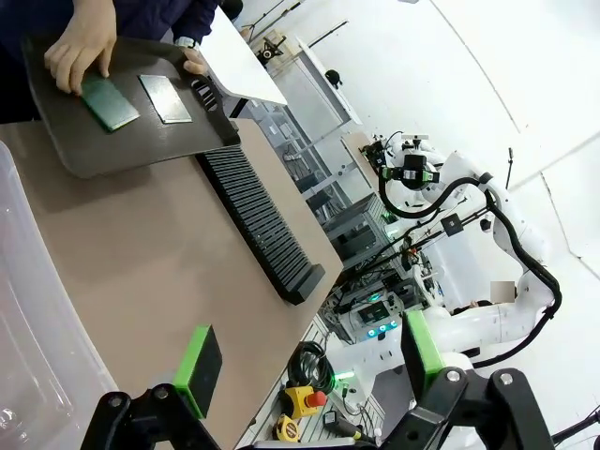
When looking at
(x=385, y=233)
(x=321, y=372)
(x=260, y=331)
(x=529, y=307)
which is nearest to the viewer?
(x=260, y=331)

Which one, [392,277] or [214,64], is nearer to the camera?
[214,64]

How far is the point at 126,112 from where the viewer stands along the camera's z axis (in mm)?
470

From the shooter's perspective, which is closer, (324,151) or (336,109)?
(336,109)

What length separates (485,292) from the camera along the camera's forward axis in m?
2.363

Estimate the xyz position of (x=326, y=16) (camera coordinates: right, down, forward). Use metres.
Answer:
(0.356, -2.883, 3.962)

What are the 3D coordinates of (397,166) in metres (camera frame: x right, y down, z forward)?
(0.257, -0.169, 0.870)

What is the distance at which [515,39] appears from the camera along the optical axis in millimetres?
3200

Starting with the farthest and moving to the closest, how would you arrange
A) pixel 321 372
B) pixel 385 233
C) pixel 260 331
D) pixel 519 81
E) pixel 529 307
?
1. pixel 519 81
2. pixel 385 233
3. pixel 321 372
4. pixel 529 307
5. pixel 260 331

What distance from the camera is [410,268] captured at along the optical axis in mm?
2565

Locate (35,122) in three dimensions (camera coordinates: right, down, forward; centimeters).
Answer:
(-41.9, -17.0, 40.1)

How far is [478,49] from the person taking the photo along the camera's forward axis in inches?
135.20

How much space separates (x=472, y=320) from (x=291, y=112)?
3869 millimetres

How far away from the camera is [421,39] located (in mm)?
3664

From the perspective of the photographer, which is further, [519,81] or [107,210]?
[519,81]

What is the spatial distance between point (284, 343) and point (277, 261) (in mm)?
190

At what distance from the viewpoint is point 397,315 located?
2.786 m

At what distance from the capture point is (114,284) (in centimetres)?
42.7

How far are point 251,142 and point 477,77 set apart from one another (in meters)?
3.852

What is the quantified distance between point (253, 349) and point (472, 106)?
423.0cm

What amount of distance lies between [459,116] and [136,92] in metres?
4.188

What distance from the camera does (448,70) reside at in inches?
144.67

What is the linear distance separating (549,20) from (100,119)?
16.360ft
